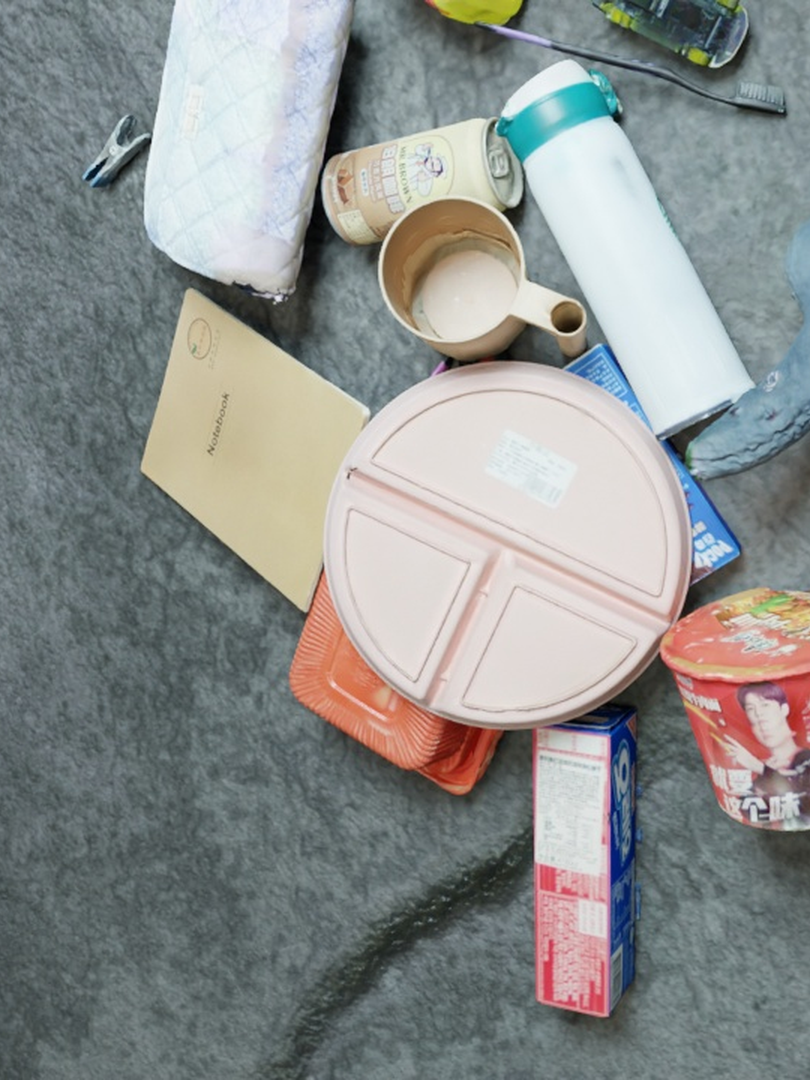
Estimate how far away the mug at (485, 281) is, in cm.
82.7
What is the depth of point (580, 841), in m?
0.898
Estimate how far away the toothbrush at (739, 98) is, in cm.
79.7
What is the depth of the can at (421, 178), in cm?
85.9
